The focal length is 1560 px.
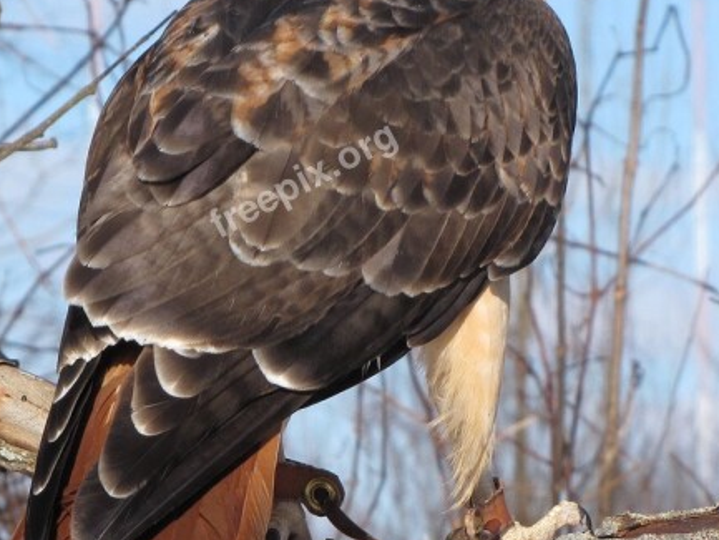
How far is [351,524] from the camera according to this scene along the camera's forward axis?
12.4 feet

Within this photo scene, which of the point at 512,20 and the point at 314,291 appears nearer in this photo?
the point at 314,291

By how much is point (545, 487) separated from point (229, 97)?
4.06 meters

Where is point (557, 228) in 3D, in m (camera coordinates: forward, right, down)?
(5.06, 0.64, -0.13)

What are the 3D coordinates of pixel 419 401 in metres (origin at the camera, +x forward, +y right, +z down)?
(5.21, 0.20, 0.44)

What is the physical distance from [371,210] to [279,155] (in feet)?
0.89

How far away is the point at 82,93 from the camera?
4.01 m

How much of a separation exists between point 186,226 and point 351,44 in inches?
28.0

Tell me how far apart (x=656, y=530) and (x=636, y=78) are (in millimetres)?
1741

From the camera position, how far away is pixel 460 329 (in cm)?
403

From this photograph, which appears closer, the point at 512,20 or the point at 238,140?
the point at 238,140

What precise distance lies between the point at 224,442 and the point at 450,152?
1095mm

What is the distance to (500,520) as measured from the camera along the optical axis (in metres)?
3.56

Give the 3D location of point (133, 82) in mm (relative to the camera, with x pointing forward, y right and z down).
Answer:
(4148, -601, -499)

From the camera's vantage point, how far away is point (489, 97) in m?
4.06

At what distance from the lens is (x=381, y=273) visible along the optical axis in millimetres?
3691

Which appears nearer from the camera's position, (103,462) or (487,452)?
(103,462)

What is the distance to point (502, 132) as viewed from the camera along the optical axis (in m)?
4.08

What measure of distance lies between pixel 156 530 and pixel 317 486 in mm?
763

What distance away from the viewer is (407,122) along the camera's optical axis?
383cm

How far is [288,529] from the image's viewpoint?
12.3 feet
